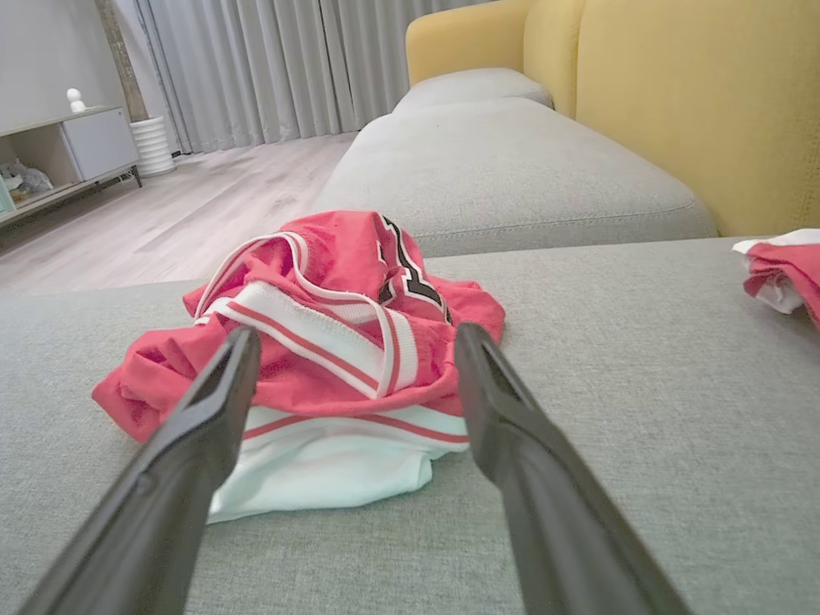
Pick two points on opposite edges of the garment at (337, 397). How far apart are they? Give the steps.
Actual span ≈ 15.1 cm
Opposite edges: (219, 267), (420, 487)
Apparent span = √((420 - 219)² + (487 - 267)²) = 298 px
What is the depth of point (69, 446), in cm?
27.3
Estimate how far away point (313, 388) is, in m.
0.217
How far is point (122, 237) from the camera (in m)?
2.028
